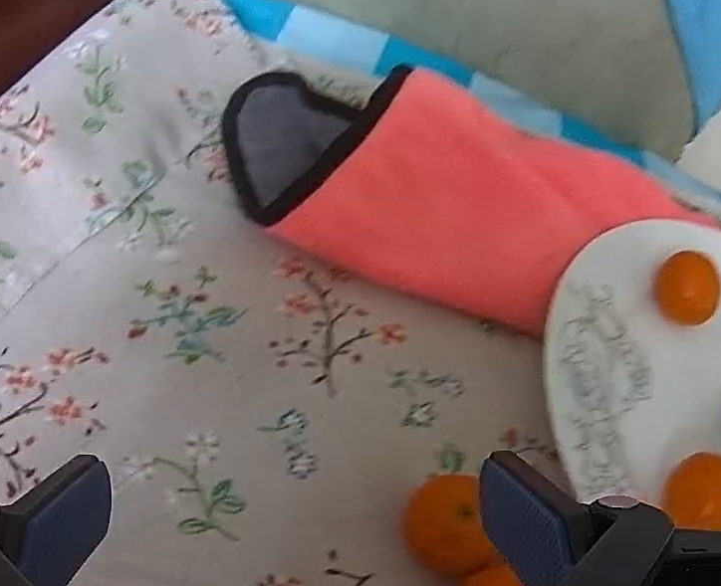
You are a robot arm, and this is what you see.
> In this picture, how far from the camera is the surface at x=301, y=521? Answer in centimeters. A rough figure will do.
23 cm
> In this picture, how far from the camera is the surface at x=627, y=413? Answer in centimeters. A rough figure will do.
27 cm
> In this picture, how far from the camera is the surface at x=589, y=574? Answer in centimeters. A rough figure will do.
8 cm
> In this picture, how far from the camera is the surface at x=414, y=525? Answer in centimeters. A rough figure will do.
22 cm
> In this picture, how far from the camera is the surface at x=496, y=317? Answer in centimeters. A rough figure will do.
29 cm
